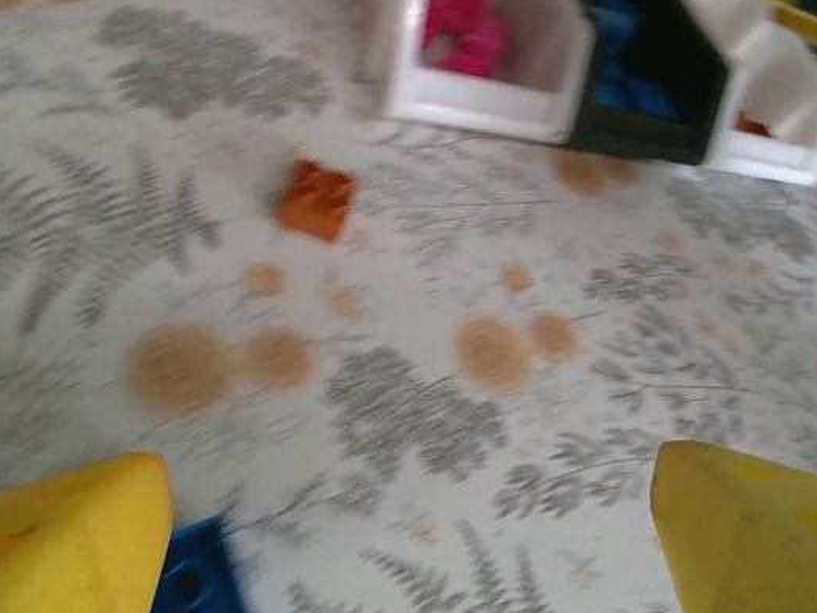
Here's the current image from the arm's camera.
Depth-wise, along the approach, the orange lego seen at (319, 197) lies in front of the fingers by 20.8cm.
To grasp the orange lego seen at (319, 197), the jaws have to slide left.
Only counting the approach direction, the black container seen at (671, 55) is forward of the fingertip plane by 40.3cm.
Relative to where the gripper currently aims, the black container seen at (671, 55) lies 19.9cm right and 0.7cm up.
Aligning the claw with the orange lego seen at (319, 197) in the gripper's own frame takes 4.1cm left and 3.3cm down.
